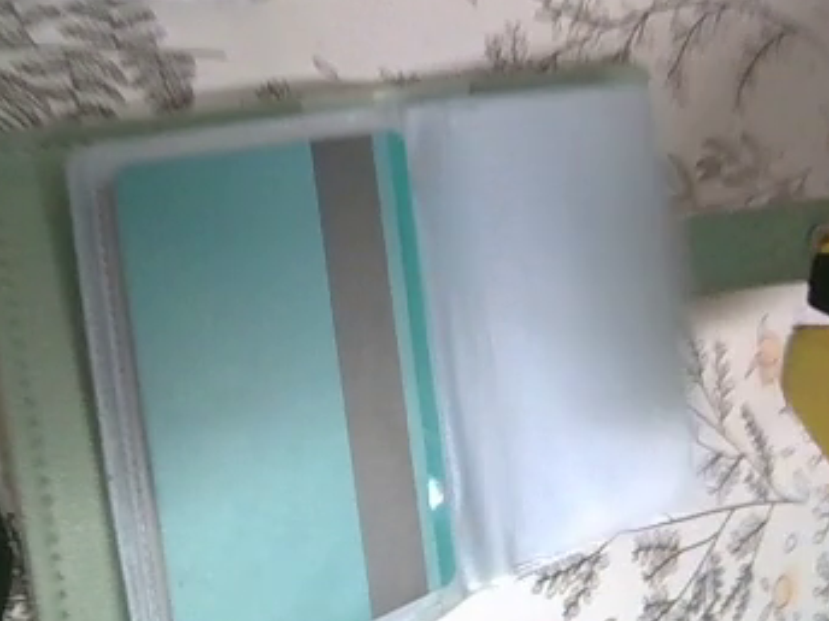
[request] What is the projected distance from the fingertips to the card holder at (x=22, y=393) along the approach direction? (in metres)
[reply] 0.042 metres.
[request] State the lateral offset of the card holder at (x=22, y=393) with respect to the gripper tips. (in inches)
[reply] It comes to 2.4 inches to the left.
